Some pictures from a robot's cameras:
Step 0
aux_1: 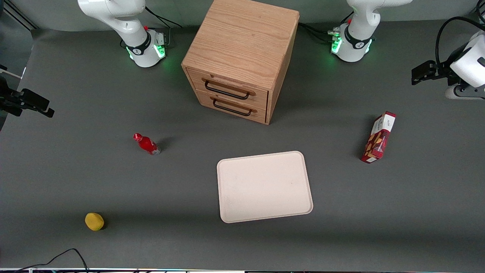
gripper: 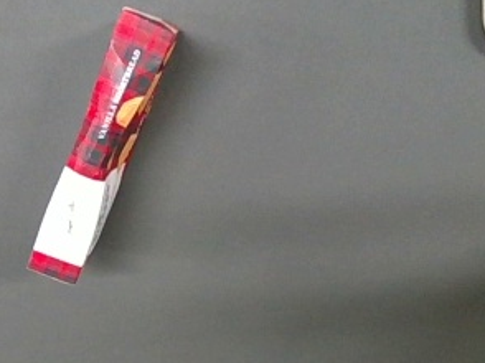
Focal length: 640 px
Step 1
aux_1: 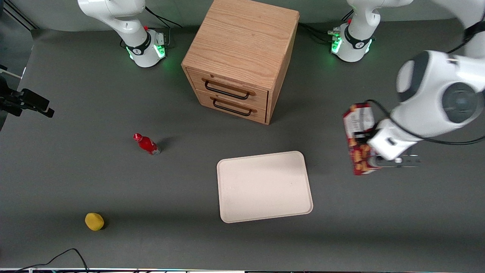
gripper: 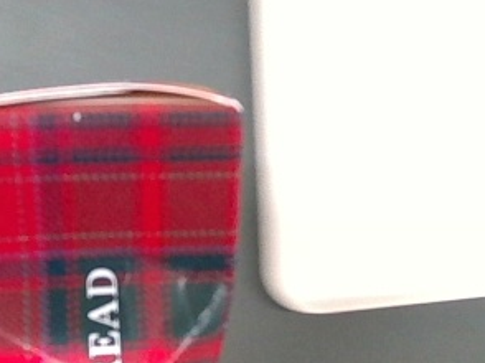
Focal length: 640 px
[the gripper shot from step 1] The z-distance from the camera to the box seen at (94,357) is 8 cm.
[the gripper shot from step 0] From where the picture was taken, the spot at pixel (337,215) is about 61 cm away.
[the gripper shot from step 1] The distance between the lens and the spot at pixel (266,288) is 45 cm.
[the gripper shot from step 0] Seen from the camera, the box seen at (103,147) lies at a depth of 48 cm.
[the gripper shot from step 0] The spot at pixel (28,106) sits 56 cm from the camera.
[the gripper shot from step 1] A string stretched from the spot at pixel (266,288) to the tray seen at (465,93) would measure 19 cm.
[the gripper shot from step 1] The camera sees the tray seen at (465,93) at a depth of 46 cm.
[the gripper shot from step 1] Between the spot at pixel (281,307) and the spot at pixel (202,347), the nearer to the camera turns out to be the spot at pixel (202,347).
